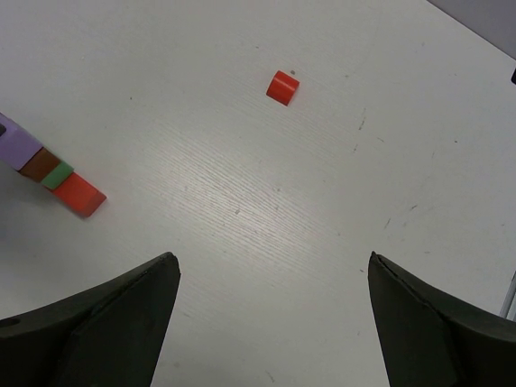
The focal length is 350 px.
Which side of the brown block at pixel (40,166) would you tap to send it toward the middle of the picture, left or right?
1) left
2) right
1)
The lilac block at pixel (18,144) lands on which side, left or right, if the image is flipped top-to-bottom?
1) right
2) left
2)
